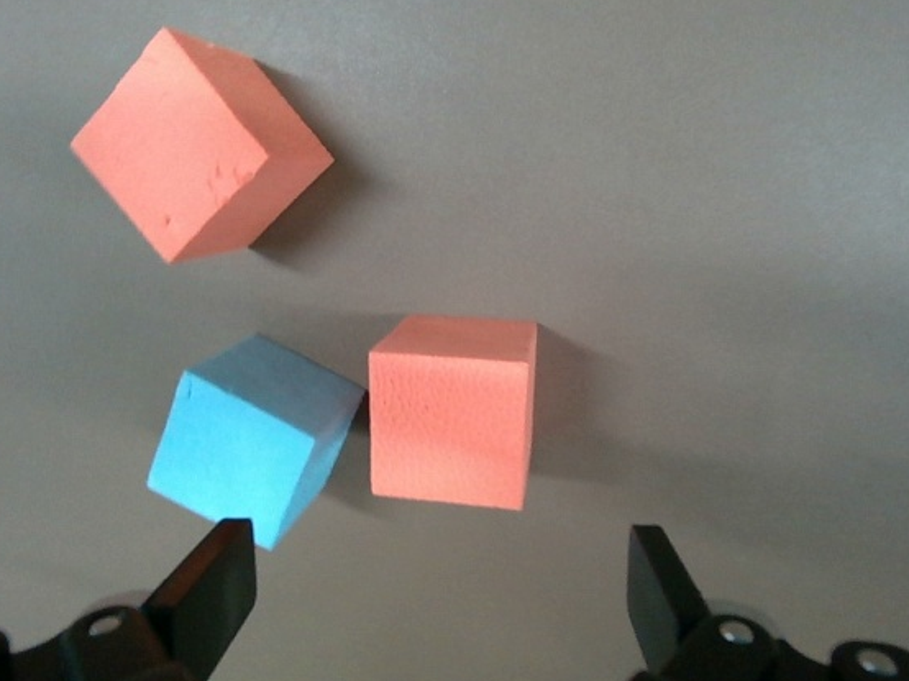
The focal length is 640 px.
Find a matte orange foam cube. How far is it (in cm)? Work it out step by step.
Position in the image: (194, 145)
Opposite edges: (124, 76), (271, 222)
Size in pixels = √((271 − 124)² + (222 − 76)²) = 207 px
Real size ≈ 7.8 cm
Depth = focal length × real size ÷ size in pixels = 640 × 7.8 ÷ 207 = 24.1 cm
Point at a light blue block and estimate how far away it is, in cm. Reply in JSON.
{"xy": [260, 417], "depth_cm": 25.5}
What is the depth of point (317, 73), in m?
0.277
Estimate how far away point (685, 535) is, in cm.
30.0
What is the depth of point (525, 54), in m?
0.263
